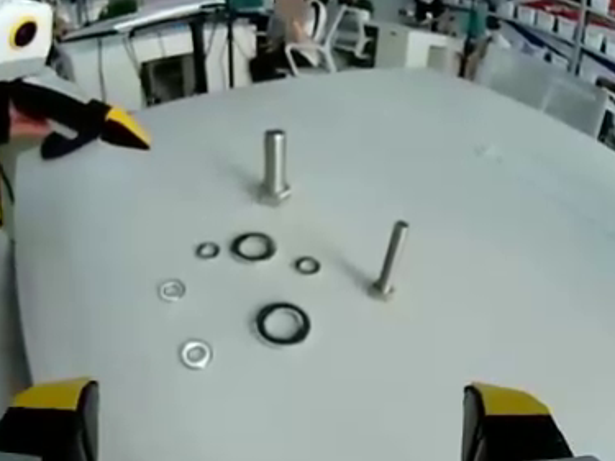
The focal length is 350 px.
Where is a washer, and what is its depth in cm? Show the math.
Position in the image: (282, 322)
Edges: (256, 324), (309, 324)
Span in pixels = 309 - 256 = 53 px
True span: about 3.3 cm
Distance = focal length * true span / span in pixels = 350 * 3.3 / 53 = 21.8 cm
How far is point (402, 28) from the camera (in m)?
2.613
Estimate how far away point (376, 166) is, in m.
0.390
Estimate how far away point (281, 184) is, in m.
0.314
